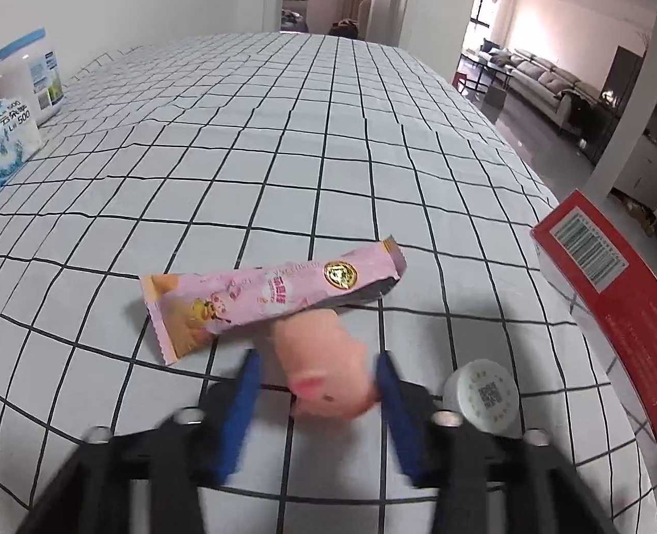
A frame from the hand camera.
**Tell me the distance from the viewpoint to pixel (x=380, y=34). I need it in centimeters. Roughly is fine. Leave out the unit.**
193

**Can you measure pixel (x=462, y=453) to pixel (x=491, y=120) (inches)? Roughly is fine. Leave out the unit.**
138

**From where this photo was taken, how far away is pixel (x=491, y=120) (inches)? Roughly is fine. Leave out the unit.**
107

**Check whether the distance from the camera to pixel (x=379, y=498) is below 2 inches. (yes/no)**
No

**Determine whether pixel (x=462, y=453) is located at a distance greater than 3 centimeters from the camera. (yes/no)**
Yes

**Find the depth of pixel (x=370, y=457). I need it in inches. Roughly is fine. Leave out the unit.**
4

